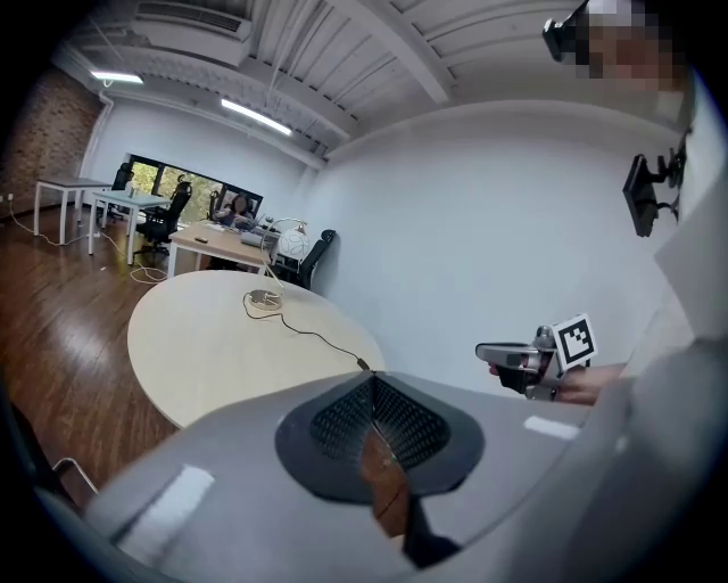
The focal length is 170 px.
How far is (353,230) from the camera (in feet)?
5.791

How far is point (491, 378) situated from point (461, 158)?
1445 mm

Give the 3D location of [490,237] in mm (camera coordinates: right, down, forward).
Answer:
(697, -304, 823)

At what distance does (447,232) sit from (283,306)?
3.443ft

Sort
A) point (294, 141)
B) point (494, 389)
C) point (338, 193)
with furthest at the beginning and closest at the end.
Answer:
1. point (294, 141)
2. point (338, 193)
3. point (494, 389)

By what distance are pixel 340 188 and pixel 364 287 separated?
5.299 ft

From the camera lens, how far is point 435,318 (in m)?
0.996

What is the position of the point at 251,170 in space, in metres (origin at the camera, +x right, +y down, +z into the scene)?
(-2.376, -2.516, 2.740)

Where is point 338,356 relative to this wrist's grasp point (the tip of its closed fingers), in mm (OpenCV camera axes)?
(-114, 192, 505)

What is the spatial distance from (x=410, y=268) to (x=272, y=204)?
3.629 meters

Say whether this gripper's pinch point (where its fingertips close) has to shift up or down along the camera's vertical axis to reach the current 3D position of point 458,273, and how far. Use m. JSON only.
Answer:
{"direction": "up", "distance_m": 0.157}

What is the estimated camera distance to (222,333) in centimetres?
43.5

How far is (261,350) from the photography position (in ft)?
1.528

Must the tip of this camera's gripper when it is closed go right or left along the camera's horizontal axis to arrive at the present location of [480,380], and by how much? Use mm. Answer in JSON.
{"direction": "right", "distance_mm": 582}

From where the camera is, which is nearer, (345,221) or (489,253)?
(489,253)

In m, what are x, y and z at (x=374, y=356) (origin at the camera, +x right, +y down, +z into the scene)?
(0.035, 0.286, 0.723)

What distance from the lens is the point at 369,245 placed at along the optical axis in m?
1.537

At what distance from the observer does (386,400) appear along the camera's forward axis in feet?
0.300

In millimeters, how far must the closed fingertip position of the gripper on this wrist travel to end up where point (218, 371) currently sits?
448

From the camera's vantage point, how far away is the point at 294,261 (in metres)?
1.849

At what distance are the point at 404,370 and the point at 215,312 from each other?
1.075 metres

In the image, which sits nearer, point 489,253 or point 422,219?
point 489,253

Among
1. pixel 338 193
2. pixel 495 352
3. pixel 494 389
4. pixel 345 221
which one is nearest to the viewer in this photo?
pixel 495 352

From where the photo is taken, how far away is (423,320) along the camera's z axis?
1.046m

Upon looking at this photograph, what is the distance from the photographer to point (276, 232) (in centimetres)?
301.0

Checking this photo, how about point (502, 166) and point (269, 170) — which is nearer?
point (502, 166)

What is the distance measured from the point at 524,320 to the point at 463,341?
0.333 metres
